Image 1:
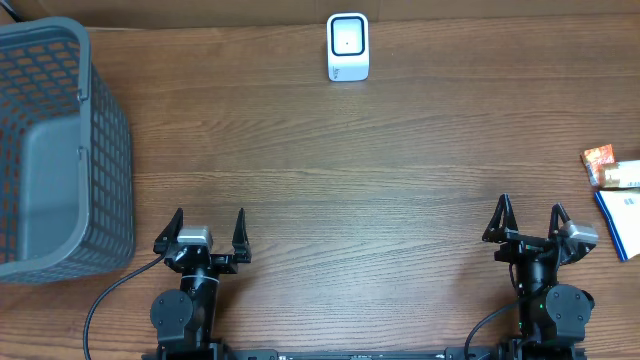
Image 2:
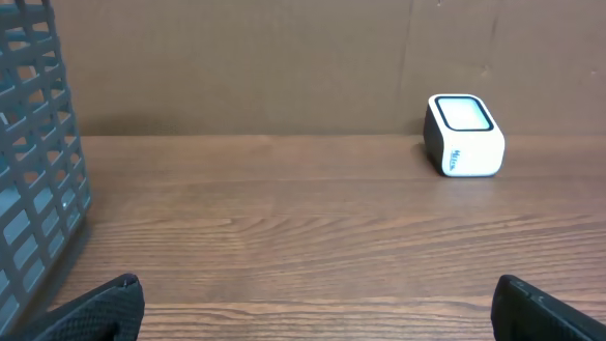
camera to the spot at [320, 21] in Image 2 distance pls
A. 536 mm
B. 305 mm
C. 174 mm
A
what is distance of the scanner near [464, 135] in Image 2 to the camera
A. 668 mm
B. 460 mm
B
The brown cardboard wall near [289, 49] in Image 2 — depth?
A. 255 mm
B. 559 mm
B
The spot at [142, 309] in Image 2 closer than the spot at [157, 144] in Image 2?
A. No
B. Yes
B
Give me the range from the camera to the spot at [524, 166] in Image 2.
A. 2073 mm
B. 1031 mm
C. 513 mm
C
